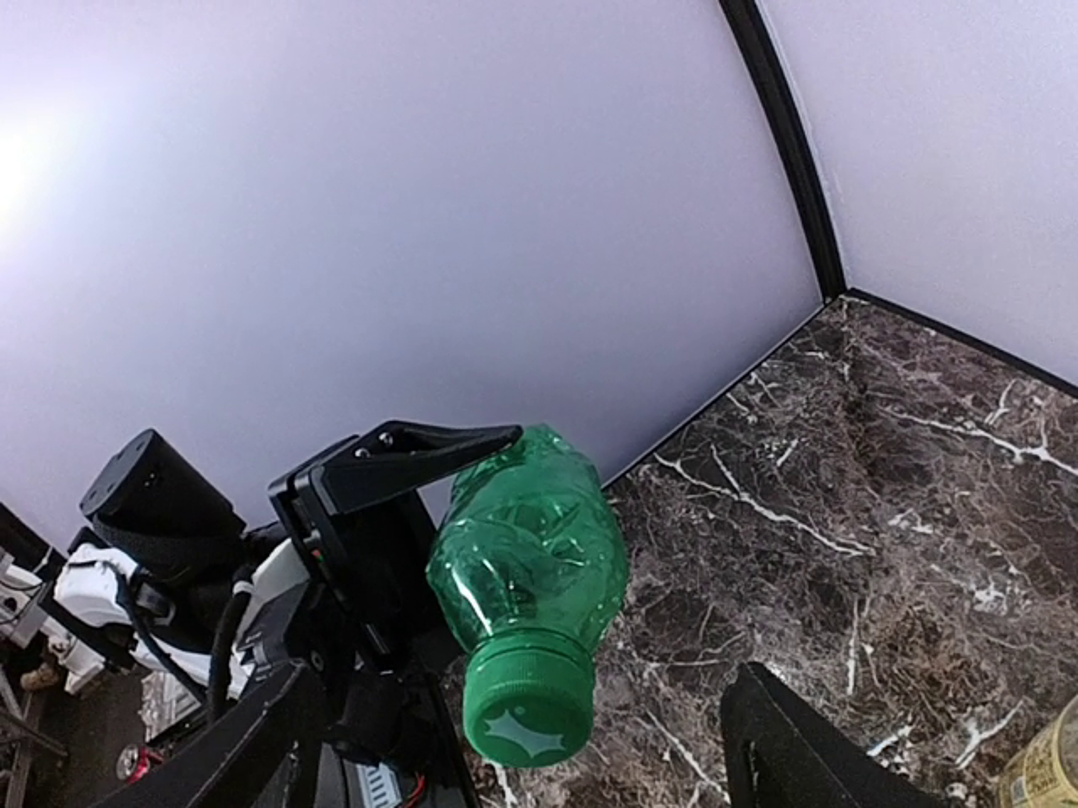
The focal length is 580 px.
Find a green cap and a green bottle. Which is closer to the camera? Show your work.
Green cap: at (529, 680), depth ≈ 11.1 cm
Green bottle: at (529, 568), depth ≈ 14.9 cm
Comparison: 11.1 < 14.9
Answer: green cap
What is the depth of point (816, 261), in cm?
71.5
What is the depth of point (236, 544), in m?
0.252
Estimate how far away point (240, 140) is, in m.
0.428
